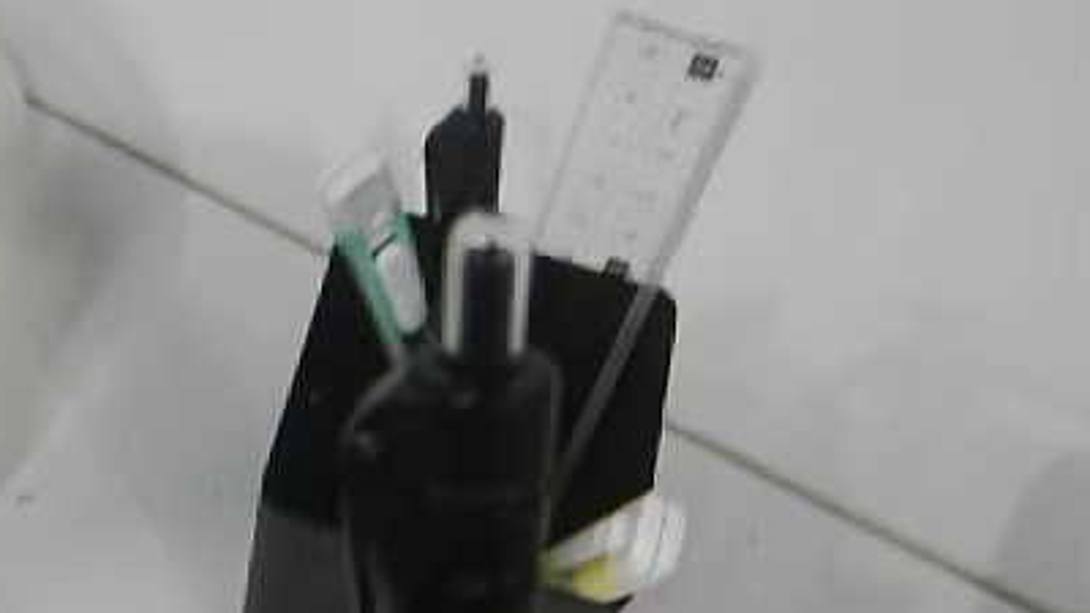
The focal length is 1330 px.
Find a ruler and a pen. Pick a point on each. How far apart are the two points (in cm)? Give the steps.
Ruler: pixel (639, 175), depth ≈ 27.0 cm
Pen: pixel (448, 608), depth ≈ 10.3 cm
Offset in the image plane ≈ 7.5 cm
Depth offset = 27.0 − 10.3 = 16.7 cm
Straight-line distance = √(offset in the image plane² + depth offset²) = √(7.5² + 16.7²) = 18.3 cm
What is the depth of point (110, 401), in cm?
36.6
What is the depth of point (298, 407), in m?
0.27
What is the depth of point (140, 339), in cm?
37.6
